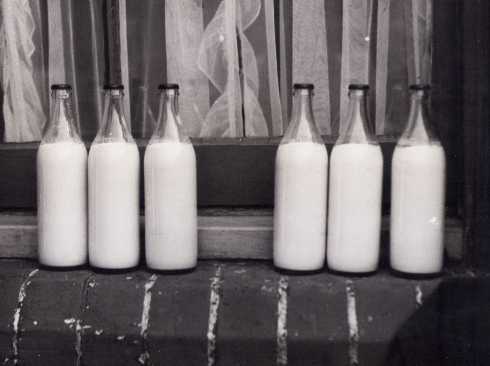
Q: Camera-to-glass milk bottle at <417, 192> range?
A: Around 1.27m
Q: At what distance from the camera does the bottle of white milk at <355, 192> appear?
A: Around 1.28m
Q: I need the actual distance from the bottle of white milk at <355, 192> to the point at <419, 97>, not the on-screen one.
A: Around 0.17m
